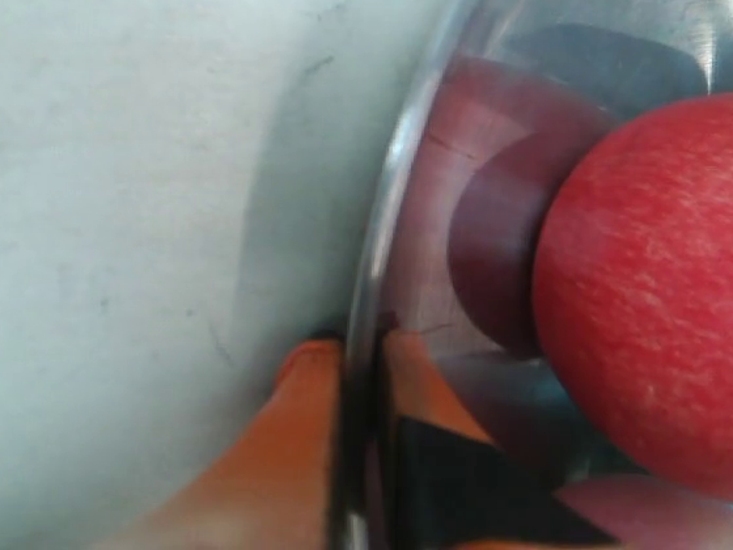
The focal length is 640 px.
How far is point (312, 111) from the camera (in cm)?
10.9
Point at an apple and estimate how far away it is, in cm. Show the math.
Pixel: (656, 274)
Edge pixels: (656, 110), (656, 473)
Apparent size = 473 - 110 = 363 px
Physical size ≈ 6.2 cm
Depth = focal length * physical size / apparent size = 640 * 6.2 / 363 = 10.9 cm
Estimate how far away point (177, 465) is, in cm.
11.0
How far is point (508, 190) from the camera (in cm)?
12.0
